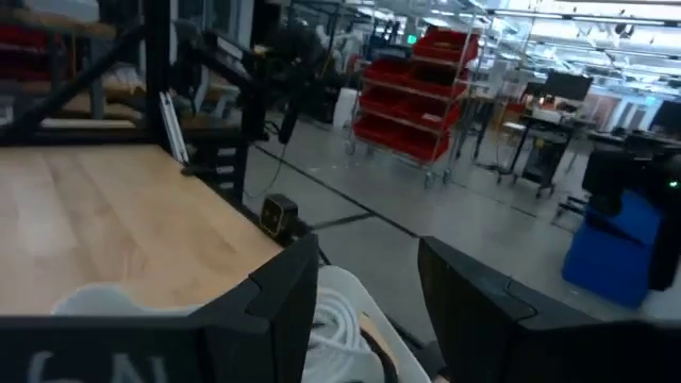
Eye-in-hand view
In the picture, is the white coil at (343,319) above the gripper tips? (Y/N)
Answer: N
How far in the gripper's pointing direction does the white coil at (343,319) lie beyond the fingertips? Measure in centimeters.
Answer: 7 centimeters
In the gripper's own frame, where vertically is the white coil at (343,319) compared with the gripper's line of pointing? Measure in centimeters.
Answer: 9 centimeters down
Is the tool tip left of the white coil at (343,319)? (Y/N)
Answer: N
